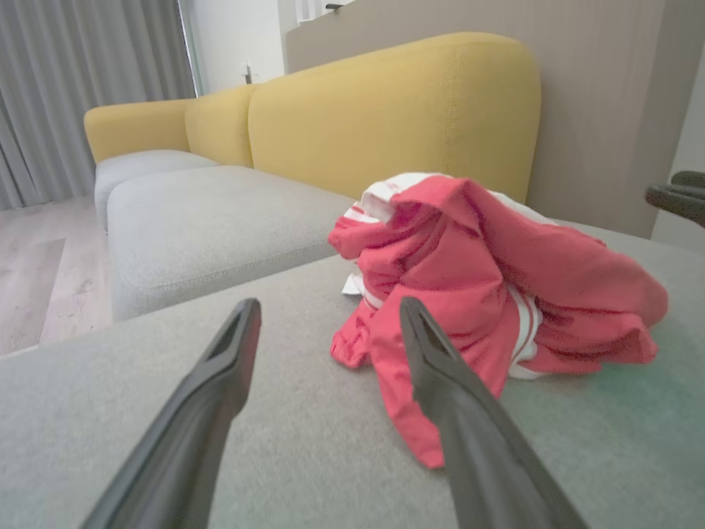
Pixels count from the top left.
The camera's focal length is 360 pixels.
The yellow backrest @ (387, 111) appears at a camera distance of 31.8 in.
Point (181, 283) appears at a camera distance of 20.9 in.
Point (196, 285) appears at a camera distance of 21.1 in.
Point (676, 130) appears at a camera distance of 30.8 in.
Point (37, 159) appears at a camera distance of 104.8 in.
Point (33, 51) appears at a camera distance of 97.6 in.
